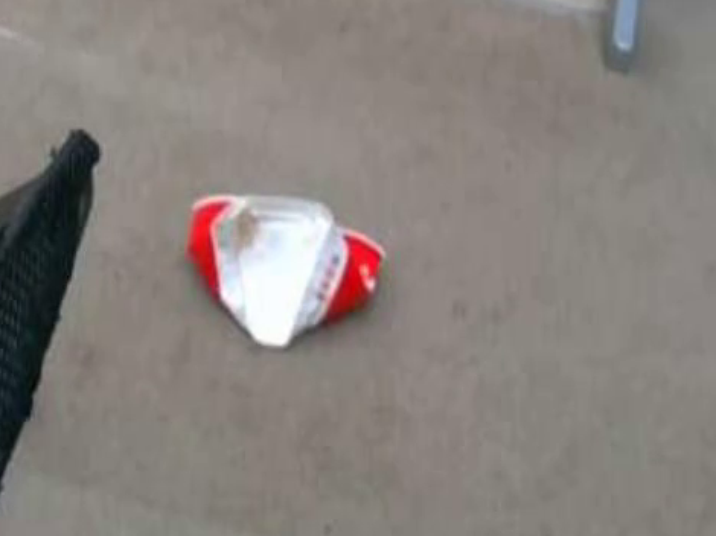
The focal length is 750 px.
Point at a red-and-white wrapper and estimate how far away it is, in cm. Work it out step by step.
Position in the image: (276, 256)
Opposite edges: (199, 269), (379, 275)
Apparent size = √((379 - 199)² + (275 - 269)²) = 180 px
Physical size ≈ 14.6 cm
Distance = focal length × physical size / apparent size = 750 × 14.6 / 180 = 60.8 cm
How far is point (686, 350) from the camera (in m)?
0.648
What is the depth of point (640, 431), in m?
0.574
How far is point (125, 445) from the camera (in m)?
0.492
